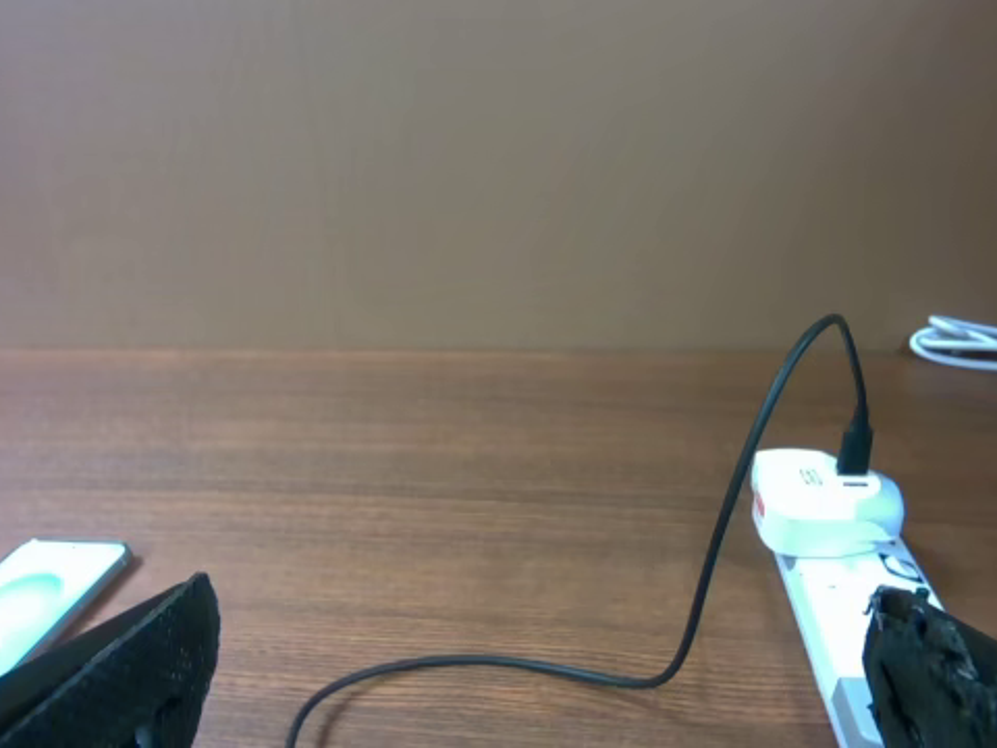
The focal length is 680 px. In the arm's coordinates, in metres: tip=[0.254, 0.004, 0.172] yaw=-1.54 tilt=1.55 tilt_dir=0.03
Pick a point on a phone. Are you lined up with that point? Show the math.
Phone: pixel (21, 603)
Spot straight below the gripper: below the image
Offset right in the image ≈ -0.271 m
Offset up in the image ≈ 0.185 m
Image right, in the arm's axes = (cos(yaw), sin(yaw)) = (cos(-1.54), sin(-1.54)) = (0.031, -1.000)
Image up, in the arm's axes = (-sin(yaw), cos(yaw)) = (1.000, 0.031)
Move = offset right × image right + offset up × image up = -0.271 × (0.031, -1.000) + 0.185 × (1.000, 0.031) = (0.177, 0.277) m
Goal = tip + move = (0.254, 0.004) + (0.177, 0.277) = (0.431, 0.281) m
Length of the move = √(0.177² + 0.277²) = 0.329 m
Lined up (within 0.02 m)? 0.329 ≥ 0.02, so no
